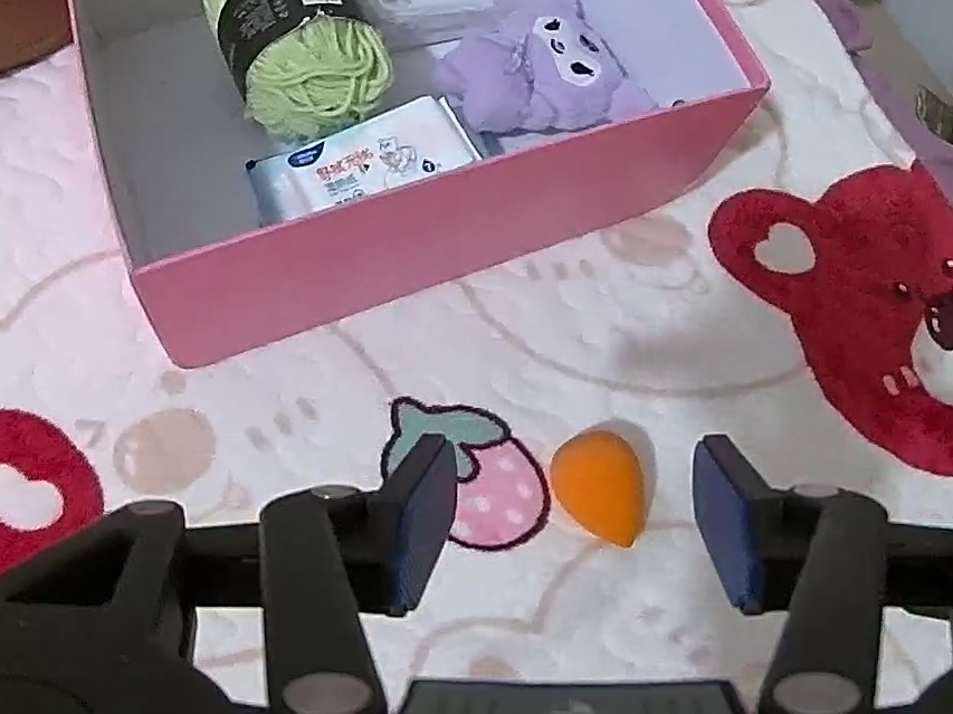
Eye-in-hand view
> Seen from the camera, is the motion right or left when the hand shifts sideways from where the green yarn ball is to where the purple plush is?
Right
> Would sliding the green yarn ball a little rightward in the image bring it nearer to the orange egg-shaped sponge?
Yes
